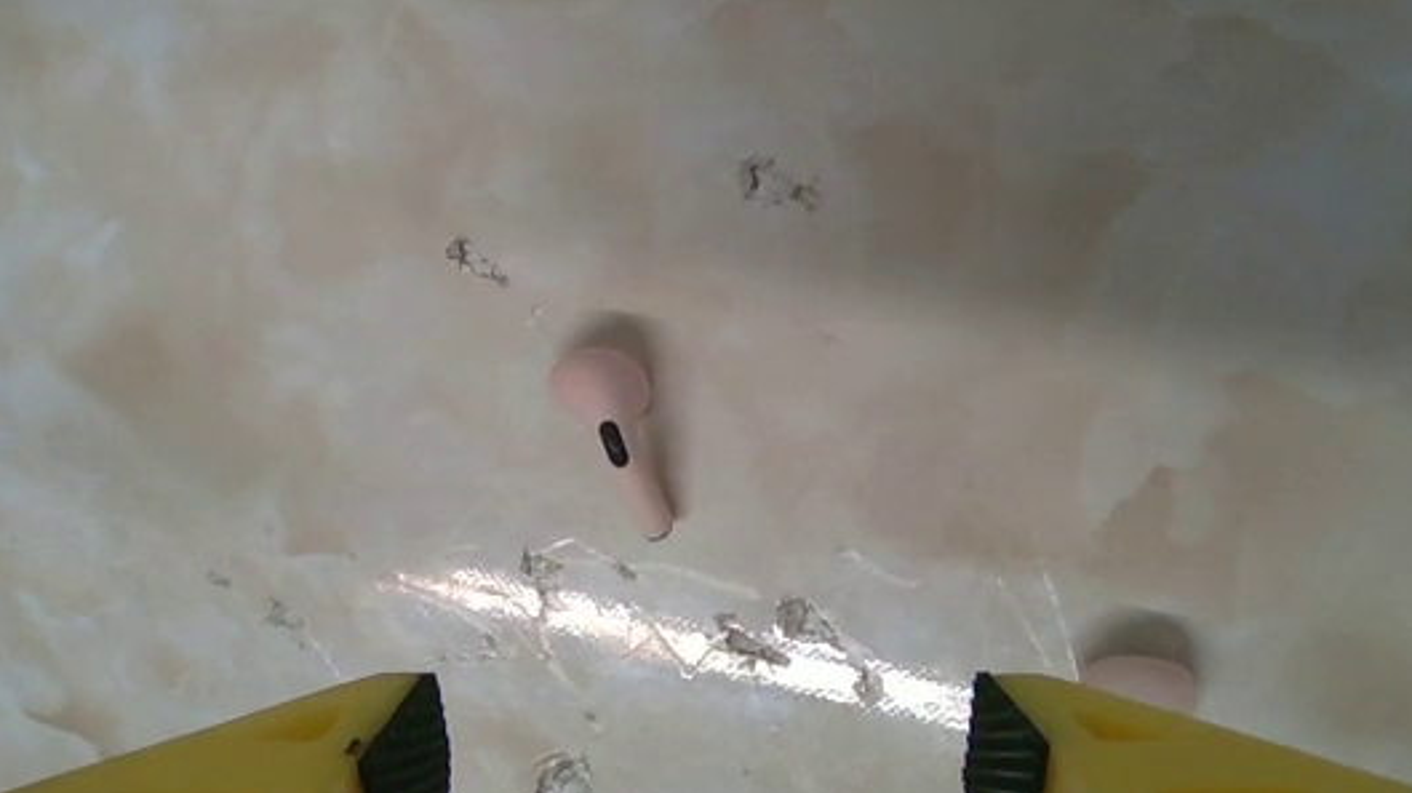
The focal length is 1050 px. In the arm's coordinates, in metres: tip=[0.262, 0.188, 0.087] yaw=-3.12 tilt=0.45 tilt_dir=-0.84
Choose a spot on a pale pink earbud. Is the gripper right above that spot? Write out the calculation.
Pale pink earbud: pixel (599, 385)
Spot straight below the gripper: (850, 498)
Error right in the picture ≈ -0.039 m
Error up in the picture ≈ 0.018 m
Picture right, in the arm's axes = (cos(yaw), sin(yaw)) = (cos(-3.12), sin(-3.12)) = (-1.000, -0.022)
Picture up, in the arm's axes = (-sin(yaw), cos(yaw)) = (0.022, -1.000)
Move = error right * picture right + error up * picture up = -0.039 * (-1.000, -0.022) + 0.018 * (0.022, -1.000) = (0.039, -0.017) m
New position = tip + move = (0.262, 0.188) + (0.039, -0.017) = (0.301, 0.171) m
Distance to move = sqrt(0.039^2 + (-0.017)^2) = 0.043 m
Lined up (within 0.02 m)? 0.043 >= 0.02, so no
